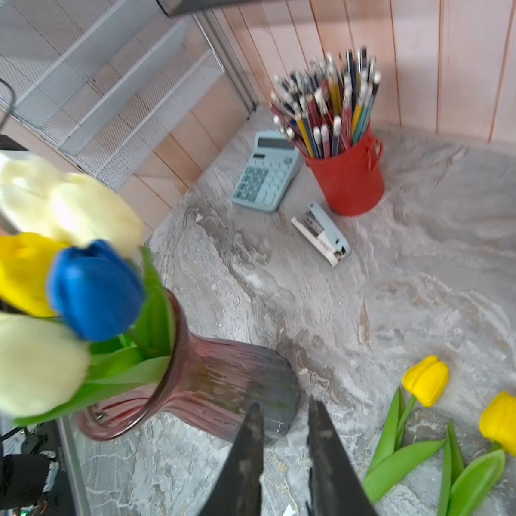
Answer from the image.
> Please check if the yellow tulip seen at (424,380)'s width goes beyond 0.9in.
yes
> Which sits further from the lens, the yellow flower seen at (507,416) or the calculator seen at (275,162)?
the calculator
